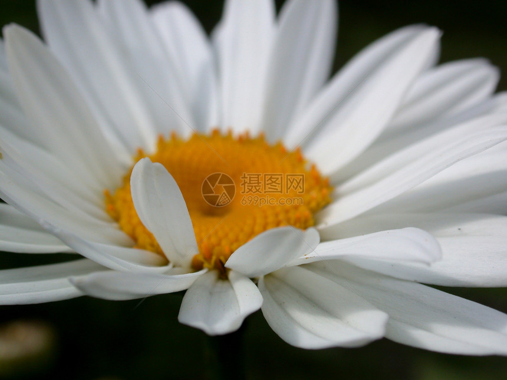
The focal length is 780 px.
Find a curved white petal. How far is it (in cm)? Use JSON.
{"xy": [58, 109], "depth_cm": 8.9}
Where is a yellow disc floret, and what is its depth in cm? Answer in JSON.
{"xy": [229, 192], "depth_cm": 9.2}
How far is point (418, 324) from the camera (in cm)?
7.3
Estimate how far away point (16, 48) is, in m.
0.09
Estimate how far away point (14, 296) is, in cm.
7.2
